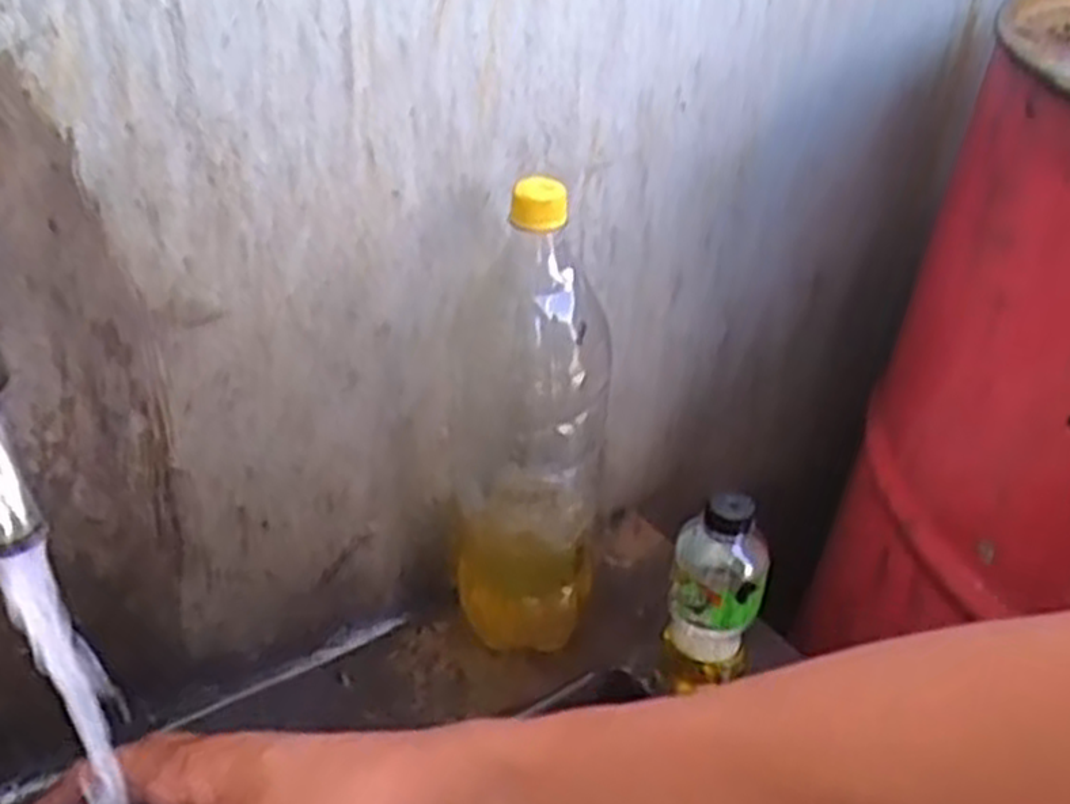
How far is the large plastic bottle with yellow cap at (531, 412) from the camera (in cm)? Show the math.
Endpoints: (549, 177), (508, 653)
Real size ≈ 30.0 cm
Size in pixels = sqrt((549 - 508)^2 + (653 - 177)^2) = 478 px
Focal length ≈ 1050 px
Distance from the camera = focal length * real size / size in pixels = 1050 * 30.0 / 478 = 65.9 cm
